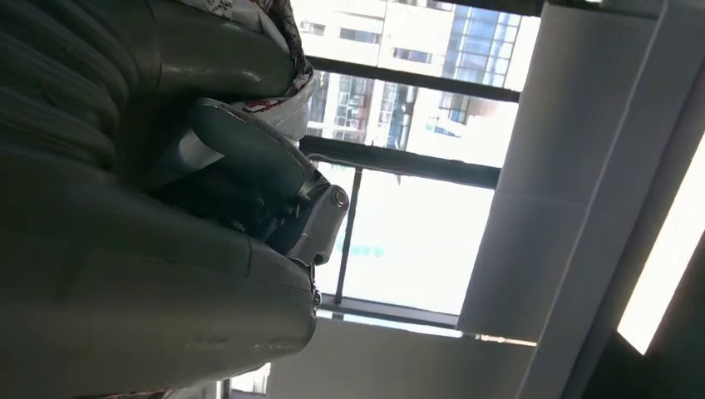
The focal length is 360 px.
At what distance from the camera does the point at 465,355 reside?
1.944 meters

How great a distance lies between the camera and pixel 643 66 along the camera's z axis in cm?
144.6

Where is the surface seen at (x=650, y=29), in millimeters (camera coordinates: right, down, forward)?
(1251, -729, 1484)

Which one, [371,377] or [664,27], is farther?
[371,377]

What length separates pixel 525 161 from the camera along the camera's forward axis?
1734mm

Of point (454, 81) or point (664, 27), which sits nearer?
point (664, 27)

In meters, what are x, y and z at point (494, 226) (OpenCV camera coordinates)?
(0.741, 0.122, 1.863)

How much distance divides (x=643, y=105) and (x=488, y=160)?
746mm

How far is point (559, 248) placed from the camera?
1821 millimetres

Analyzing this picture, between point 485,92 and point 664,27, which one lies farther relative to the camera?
point 485,92

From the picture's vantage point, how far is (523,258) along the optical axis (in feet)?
6.146

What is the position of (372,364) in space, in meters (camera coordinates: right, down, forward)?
(0.117, 0.918, 2.025)

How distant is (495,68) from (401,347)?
162.4 centimetres

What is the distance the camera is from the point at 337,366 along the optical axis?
205.4 cm

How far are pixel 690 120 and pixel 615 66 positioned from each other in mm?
358

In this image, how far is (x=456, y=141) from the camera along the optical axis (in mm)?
2089

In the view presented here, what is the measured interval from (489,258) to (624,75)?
3.410 ft

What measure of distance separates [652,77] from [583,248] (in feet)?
2.558

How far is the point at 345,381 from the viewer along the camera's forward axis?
81.43 inches

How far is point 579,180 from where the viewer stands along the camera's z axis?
1706mm

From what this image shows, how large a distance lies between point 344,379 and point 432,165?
4.388 feet
